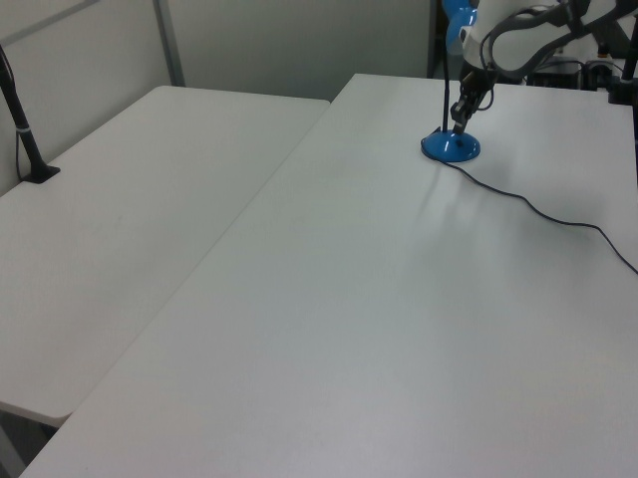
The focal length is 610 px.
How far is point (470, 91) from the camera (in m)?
1.232
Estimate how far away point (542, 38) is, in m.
0.994
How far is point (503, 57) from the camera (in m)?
1.040
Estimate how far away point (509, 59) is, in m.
1.035
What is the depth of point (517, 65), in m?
1.036
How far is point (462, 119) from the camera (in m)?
1.271
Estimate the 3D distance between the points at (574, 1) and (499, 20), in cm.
17.9
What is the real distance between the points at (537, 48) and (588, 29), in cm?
8.2
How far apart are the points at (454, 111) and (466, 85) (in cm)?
5.6
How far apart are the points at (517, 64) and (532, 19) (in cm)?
7.4
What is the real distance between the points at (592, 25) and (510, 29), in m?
0.129
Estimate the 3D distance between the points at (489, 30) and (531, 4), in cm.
8.4
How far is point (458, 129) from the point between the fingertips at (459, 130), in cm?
1.8
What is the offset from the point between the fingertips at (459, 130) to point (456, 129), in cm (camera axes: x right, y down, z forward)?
-1.0, 0.1, -1.6
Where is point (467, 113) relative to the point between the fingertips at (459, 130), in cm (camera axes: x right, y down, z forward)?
0.3, -2.8, -5.9
